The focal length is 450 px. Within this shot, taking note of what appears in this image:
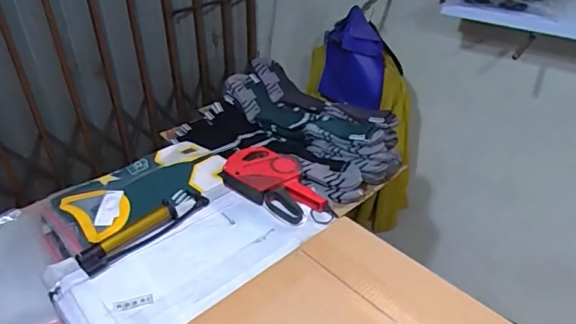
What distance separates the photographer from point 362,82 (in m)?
1.620

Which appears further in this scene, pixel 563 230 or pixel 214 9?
pixel 214 9

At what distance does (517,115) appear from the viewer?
5.297 ft

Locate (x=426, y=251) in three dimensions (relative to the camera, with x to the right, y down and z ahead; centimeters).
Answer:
(59.0, 37.9, 192.0)

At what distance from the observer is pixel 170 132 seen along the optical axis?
1321 millimetres

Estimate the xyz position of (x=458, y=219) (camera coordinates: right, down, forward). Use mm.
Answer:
(694, 236, 1845)

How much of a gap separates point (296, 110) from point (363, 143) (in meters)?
0.295

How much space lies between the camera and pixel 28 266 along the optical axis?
90.3 centimetres

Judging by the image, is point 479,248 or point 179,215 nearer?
point 179,215

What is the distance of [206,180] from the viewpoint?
1.051 m

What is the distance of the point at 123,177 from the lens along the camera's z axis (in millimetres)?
1093

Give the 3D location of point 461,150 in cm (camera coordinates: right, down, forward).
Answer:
(67.7, -4.6, 176.0)

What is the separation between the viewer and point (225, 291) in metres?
0.744

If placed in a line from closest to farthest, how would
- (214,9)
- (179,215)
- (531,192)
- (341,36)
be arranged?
(179,215), (341,36), (531,192), (214,9)

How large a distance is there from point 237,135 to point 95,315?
2.287 ft

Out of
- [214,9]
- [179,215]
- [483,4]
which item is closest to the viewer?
[179,215]

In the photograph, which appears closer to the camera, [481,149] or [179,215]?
[179,215]

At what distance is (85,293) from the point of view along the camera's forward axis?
72.3cm

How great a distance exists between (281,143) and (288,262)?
1.767ft

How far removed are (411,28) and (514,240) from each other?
0.907 meters

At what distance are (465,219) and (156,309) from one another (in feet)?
4.748

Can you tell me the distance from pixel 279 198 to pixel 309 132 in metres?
0.298

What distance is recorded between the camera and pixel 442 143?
5.833ft
